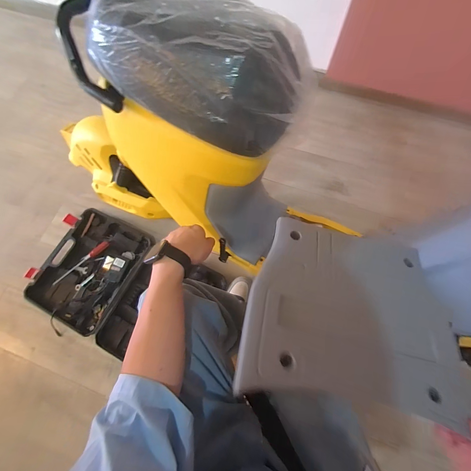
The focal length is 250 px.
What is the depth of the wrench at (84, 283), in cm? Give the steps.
Edges: (75, 289), (95, 274)
Actual size across the view ≈ 9.8 cm
Size in the image = √((95 - 75)² + (289 - 274)²) = 25 px
Depth = focal length · actual size / size in the image = 250 · 9.8 / 25 = 98.0 cm
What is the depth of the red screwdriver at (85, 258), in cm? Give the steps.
Edges: (52, 284), (109, 242)
Actual size across the view ≈ 28.1 cm
Size in the image = √((109 - 52)² + (284 - 242)²) = 71 px
Depth = focal length · actual size / size in the image = 250 · 28.1 / 71 = 98.9 cm
